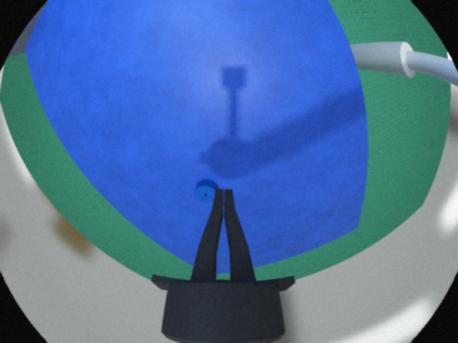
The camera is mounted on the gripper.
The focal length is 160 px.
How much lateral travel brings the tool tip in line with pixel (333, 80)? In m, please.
0.187 to the right
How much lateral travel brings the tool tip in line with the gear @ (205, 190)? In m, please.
0.037 to the left
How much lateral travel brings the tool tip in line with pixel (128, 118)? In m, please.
0.178 to the left
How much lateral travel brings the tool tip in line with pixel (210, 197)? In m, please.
0.029 to the left
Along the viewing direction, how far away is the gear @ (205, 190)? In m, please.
0.294
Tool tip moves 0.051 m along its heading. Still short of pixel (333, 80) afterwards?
Yep.
